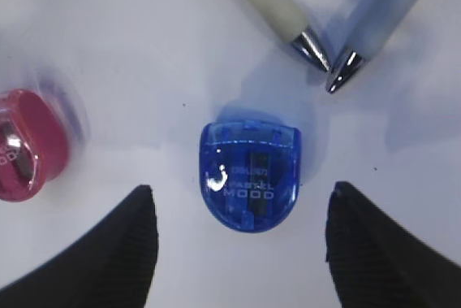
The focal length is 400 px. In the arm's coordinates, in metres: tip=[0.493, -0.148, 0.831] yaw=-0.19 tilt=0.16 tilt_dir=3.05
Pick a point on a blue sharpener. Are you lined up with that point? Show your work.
Blue sharpener: at (250, 175)
Where the gripper would land: (246, 160)
Gap right in the picture ~ 0.002 m
Gap up in the picture ~ -0.005 m
Picture right, in the arm's axes = (cos(yaw), sin(yaw)) = (cos(-0.19), sin(-0.19)) = (0.982, -0.189)
Picture up, in the arm's axes = (-sin(yaw), cos(yaw)) = (0.189, 0.982)
Move = gap right * picture right + gap up * picture up = 0.002 * (0.982, -0.189) + (-0.005) * (0.189, 0.982) = (0.001, -0.005) m
Target = tip + move = (0.493, -0.148) + (0.001, -0.005) = (0.494, -0.153) m
Distance to move = sqrt(0.001**2 + (-0.005)**2) = 0.005 m
Lined up (within 0.02 m)? 0.005 < 0.02, so yes
